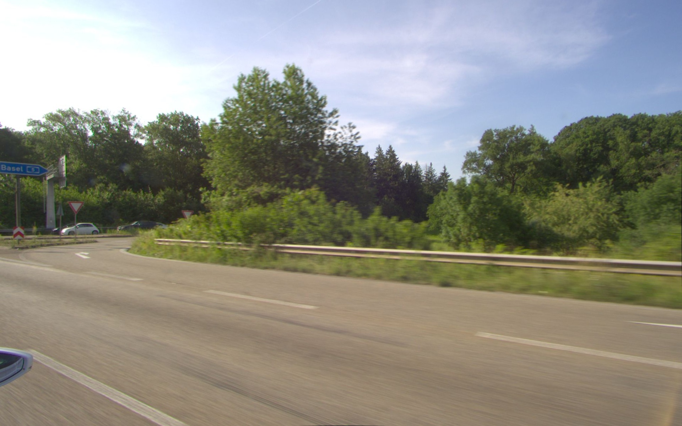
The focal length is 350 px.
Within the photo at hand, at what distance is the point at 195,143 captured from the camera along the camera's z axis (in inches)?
2931

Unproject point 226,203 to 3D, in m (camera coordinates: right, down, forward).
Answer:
(-6.24, -0.81, 18.93)

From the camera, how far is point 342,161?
22.4 m

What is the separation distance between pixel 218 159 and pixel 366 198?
10.3 m

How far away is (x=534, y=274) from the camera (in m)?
8.49

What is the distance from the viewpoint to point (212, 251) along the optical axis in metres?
14.5

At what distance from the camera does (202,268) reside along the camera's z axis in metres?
12.2

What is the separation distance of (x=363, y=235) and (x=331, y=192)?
8342mm

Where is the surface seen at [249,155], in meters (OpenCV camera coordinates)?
(-6.23, -4.19, 23.71)

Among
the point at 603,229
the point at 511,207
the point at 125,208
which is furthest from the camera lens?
the point at 125,208

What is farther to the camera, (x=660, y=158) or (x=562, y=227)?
(x=660, y=158)

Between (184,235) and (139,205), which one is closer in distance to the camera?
(184,235)

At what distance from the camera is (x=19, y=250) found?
62.4 feet

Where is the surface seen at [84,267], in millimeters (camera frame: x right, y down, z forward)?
(-8922, 1596, 12087)

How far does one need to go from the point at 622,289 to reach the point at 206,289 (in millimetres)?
8934

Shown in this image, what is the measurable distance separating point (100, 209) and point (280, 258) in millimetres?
53364

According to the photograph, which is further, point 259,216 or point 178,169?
point 178,169

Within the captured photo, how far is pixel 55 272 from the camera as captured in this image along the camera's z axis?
1100 centimetres

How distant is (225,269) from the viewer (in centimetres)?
1185

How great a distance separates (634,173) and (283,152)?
292 ft

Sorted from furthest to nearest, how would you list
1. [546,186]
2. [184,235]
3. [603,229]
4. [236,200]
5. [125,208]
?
[546,186] > [125,208] > [603,229] > [236,200] > [184,235]

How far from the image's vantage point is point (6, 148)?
6201cm

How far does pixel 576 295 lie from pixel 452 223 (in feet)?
98.7
